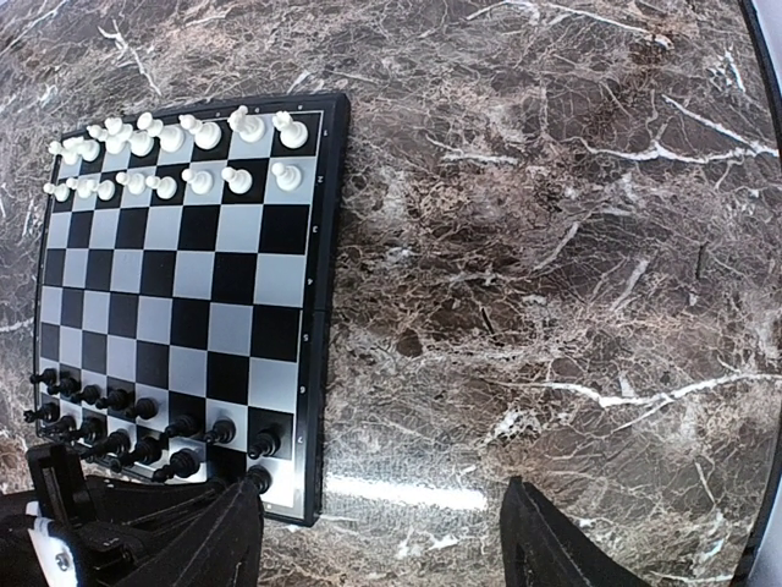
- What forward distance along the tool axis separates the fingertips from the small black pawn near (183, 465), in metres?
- 0.109 m ahead.
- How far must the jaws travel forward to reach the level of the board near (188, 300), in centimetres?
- Around 17.0 cm forward.
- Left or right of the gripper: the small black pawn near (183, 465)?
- Left, as far as I can tell.
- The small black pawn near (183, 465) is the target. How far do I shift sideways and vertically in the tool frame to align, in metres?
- It's 0.133 m left and 0.122 m down.
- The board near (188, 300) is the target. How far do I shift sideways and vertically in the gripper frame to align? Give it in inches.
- You'd move 5.0 in left and 1.1 in down.
